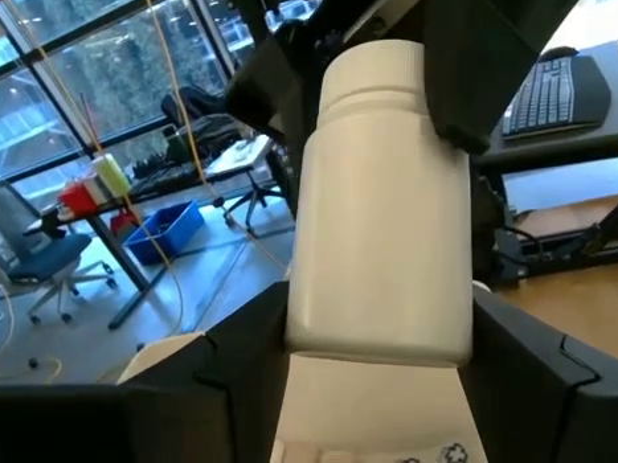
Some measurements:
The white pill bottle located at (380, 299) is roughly 3.9 cm across.
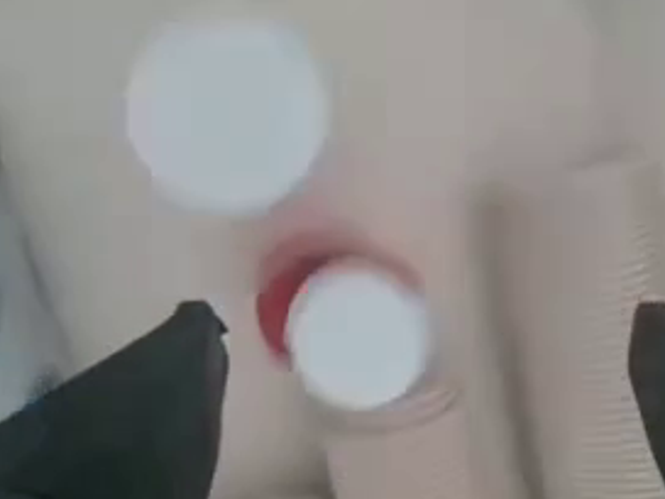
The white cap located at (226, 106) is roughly 4.3 cm across.
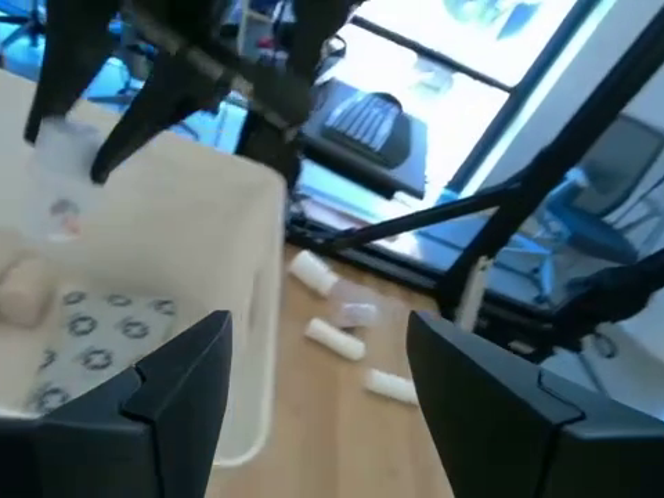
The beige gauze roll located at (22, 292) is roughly 4.8 cm across.
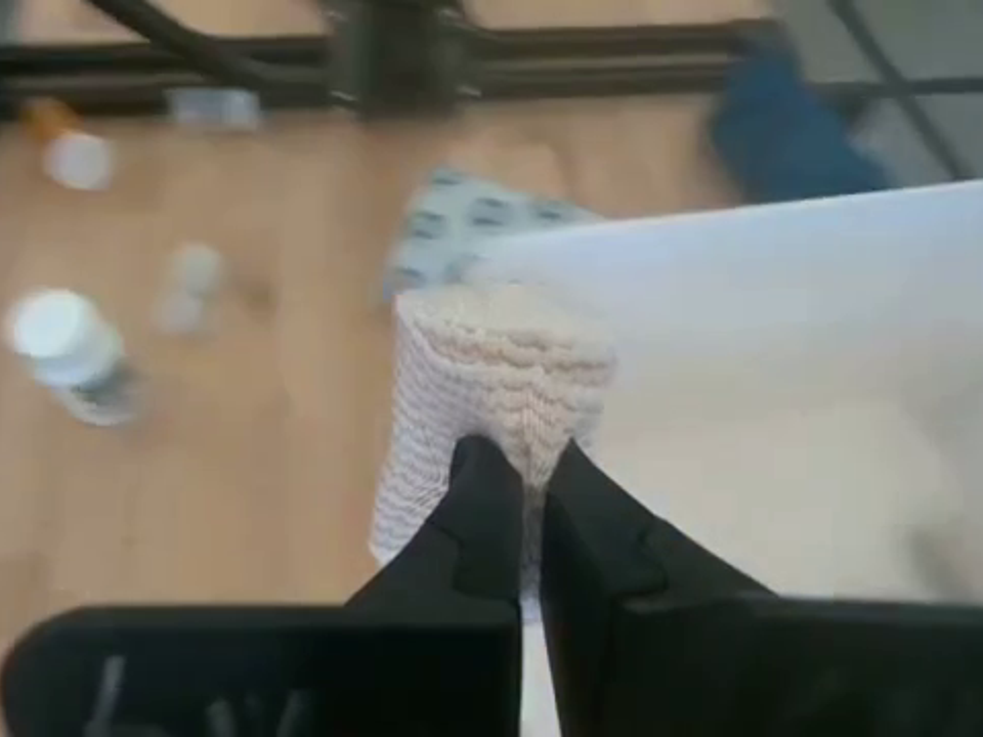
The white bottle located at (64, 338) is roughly 4.8 cm across.
